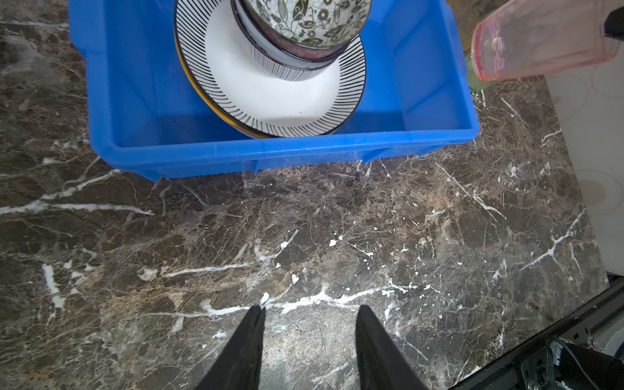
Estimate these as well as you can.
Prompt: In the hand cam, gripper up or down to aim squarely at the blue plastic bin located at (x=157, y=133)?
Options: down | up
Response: up

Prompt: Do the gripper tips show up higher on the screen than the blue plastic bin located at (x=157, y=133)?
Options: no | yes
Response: no

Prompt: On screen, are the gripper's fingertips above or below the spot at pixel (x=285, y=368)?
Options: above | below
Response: above

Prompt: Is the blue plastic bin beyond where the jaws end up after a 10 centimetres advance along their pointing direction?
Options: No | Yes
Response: Yes

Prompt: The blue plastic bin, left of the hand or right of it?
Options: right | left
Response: left

